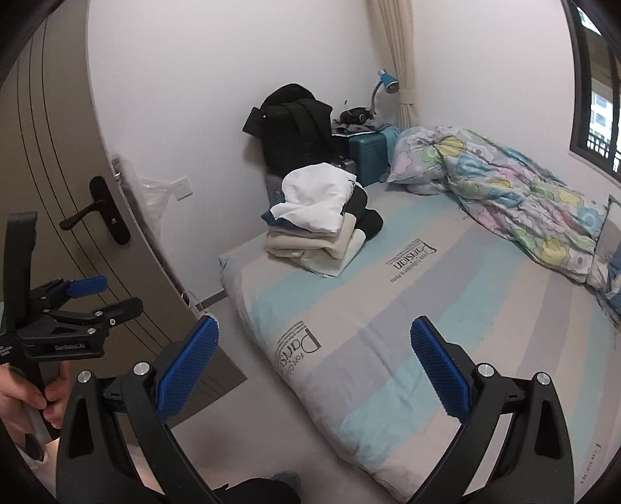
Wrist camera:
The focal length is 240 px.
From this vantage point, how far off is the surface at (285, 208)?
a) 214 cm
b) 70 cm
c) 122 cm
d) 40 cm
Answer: b
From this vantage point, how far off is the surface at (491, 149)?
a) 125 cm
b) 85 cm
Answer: b
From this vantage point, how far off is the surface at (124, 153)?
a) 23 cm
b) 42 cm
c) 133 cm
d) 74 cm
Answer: d
